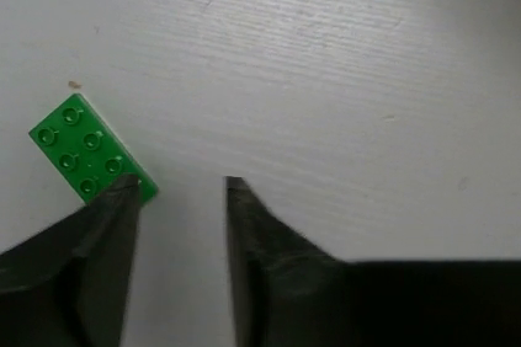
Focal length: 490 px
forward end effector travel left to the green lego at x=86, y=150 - 6 cm.
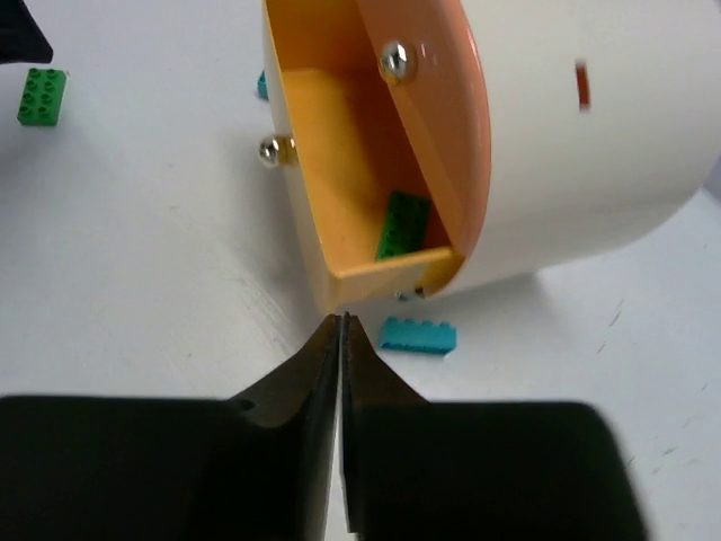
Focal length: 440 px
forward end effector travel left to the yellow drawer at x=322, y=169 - 20 cm.
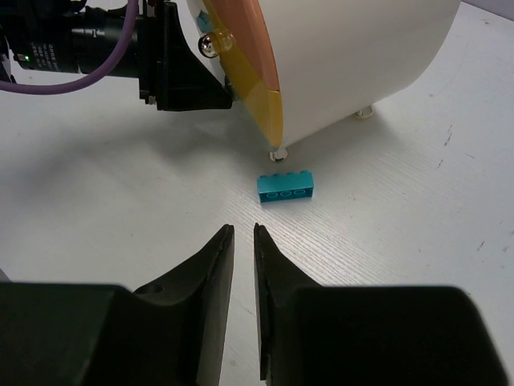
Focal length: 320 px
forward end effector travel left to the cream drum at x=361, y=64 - 16 cm.
